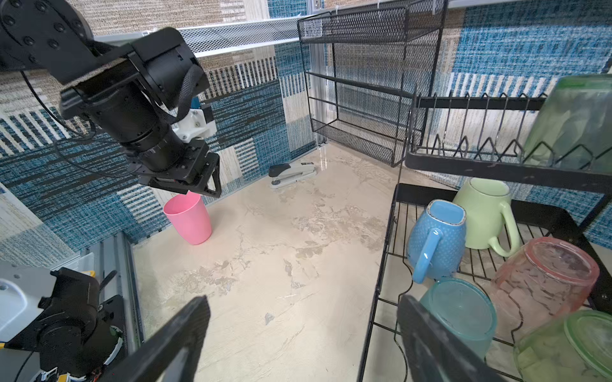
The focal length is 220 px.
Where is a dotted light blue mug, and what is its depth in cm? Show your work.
Pixel: (436, 242)
Edges: (426, 276), (450, 202)
Apparent span = √((450 - 426)² + (276 - 202)²) = 78 px
Actual span ≈ 12.2 cm
Depth = focal length · actual span / apparent span = 220 · 12.2 / 78 = 34.4 cm
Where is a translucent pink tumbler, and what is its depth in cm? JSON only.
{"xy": [179, 215], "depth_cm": 46.4}
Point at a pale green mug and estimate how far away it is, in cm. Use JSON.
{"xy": [483, 195], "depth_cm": 35.3}
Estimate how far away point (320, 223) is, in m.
0.53
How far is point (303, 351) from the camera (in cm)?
32.8
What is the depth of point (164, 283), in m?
0.45
